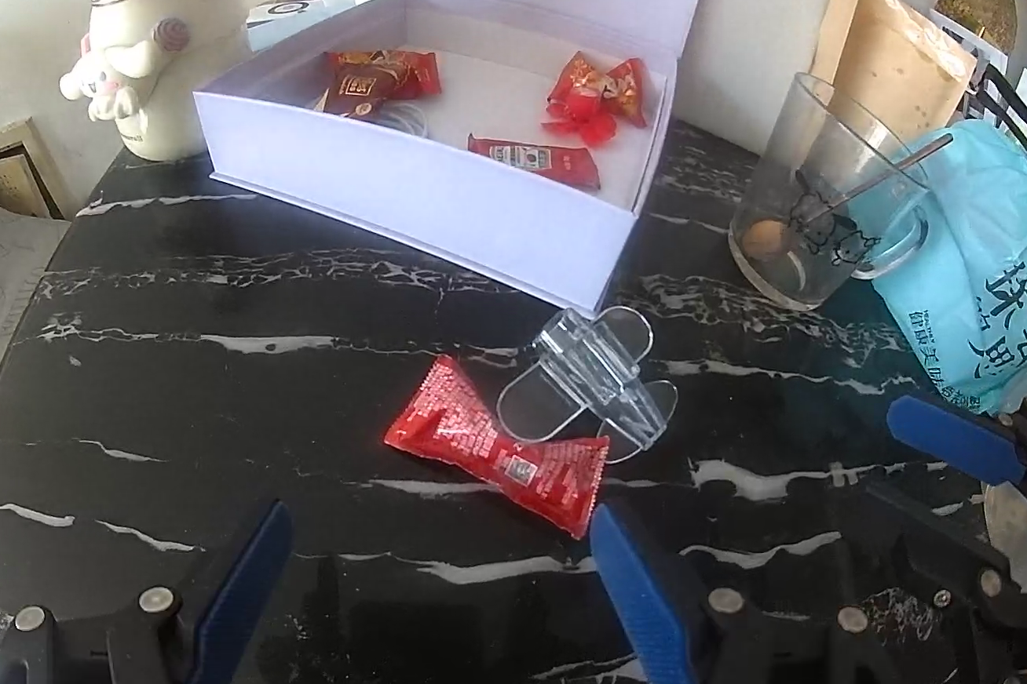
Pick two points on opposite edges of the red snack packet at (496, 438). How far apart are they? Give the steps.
Actual size ≈ 7.0 cm
Endpoints: (413, 397), (597, 489)
Size in the image = √((597 - 413)² + (489 - 397)²) = 206 px
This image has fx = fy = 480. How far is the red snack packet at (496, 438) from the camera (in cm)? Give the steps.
Depth = focal length · actual size / size in the image = 480 · 7.0 / 206 = 16.3 cm
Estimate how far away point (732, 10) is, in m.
0.226
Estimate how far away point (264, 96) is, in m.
0.236
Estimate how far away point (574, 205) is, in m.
0.160
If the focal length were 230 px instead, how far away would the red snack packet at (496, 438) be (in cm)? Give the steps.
Depth = focal length · actual size / size in the image = 230 · 7.0 / 206 = 7.8 cm
